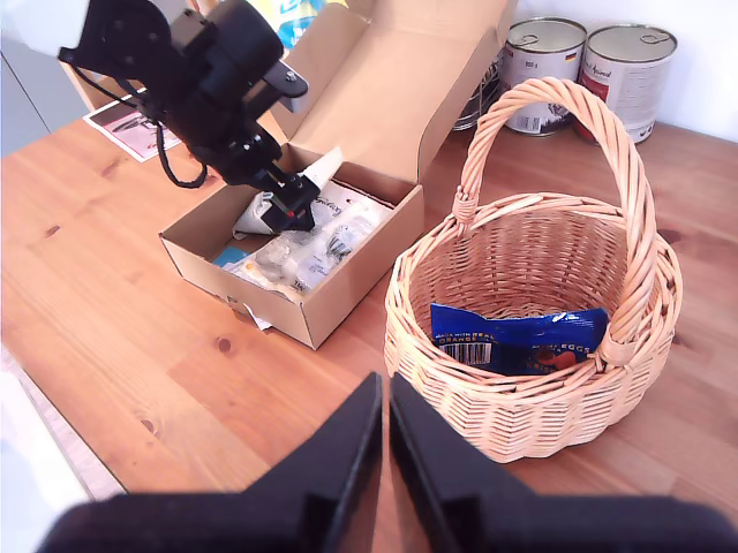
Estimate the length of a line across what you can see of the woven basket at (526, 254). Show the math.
Real size ≈ 18.9 cm
Edges: (445, 219), (668, 349)
Size in the image = √((668 - 445)² + (349 - 219)²) = 258 px
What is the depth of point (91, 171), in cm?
77.1
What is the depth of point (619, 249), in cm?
42.4
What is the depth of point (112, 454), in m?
0.450
